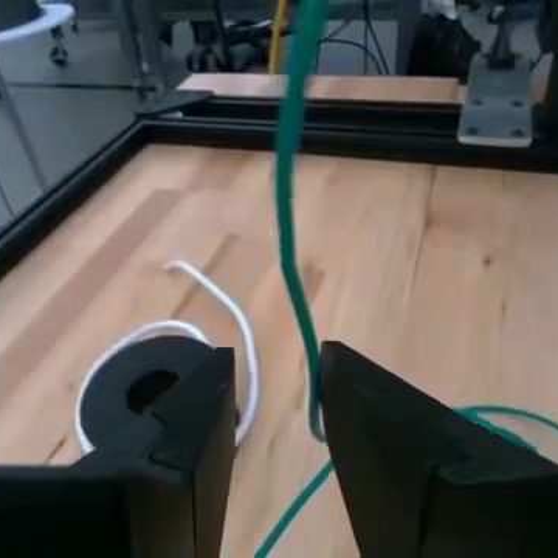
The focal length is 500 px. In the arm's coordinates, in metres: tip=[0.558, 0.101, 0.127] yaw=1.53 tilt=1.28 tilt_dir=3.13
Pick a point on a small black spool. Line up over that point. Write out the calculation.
Small black spool: pixel (152, 365)
Where the gripper would land: below the picture
Error right in the picture ~ -0.058 m
Error up in the picture ~ 0.087 m
Picture right, in the arm's axes = (cos(yaw), sin(yaw)) = (cos(1.53), sin(1.53)) = (0.041, 0.999)
Picture up, in the arm's axes = (-sin(yaw), cos(yaw)) = (-0.999, 0.041)
Move = error right * picture right + error up * picture up = -0.058 * (0.041, 0.999) + 0.087 * (-0.999, 0.041) = (-0.089, -0.054) m
New position = tip + move = (0.558, 0.101) + (-0.089, -0.054) = (0.469, 0.047) m
Length of the move = sqrt((-0.089)**2 + (-0.054)**2) = 0.104 m
Lined up to begin with (within 0.02 m)? 0.104 >= 0.02, so no
